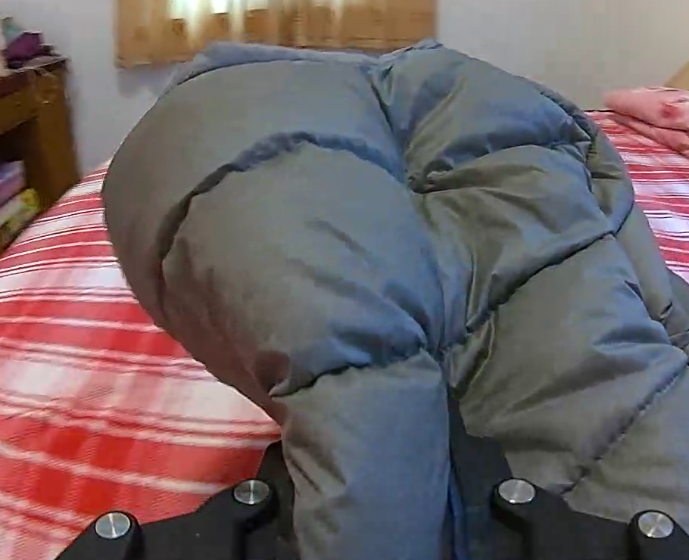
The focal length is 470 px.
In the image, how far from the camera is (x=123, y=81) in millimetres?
1843

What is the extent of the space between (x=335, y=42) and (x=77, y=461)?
1940 millimetres

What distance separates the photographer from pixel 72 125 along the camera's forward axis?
1.893m

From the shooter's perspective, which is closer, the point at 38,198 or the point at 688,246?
the point at 688,246

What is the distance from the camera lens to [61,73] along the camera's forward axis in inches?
67.01

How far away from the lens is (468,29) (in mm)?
1862

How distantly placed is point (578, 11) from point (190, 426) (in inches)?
94.15

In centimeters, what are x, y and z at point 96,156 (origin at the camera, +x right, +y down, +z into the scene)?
(-121.7, -59.5, 199.2)

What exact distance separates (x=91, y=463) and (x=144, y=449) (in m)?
0.041

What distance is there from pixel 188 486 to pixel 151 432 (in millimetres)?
58

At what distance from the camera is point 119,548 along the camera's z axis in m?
0.065

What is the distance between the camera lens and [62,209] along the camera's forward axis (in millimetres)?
640

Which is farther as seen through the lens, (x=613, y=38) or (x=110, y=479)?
(x=613, y=38)

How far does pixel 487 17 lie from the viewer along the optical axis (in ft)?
6.004

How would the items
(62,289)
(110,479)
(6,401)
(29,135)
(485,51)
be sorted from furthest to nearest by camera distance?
(485,51)
(29,135)
(62,289)
(6,401)
(110,479)

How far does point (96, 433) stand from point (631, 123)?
145.9 centimetres

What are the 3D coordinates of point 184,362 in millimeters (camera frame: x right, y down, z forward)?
(-133, 67, 366)

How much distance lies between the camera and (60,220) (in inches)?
23.80

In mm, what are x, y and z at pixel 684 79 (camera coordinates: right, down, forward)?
(1330, -805, 1363)

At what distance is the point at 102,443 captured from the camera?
0.287m

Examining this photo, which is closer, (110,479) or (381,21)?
(110,479)

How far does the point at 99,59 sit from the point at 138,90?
0.853ft

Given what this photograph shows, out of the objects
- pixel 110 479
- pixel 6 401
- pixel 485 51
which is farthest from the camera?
pixel 485 51
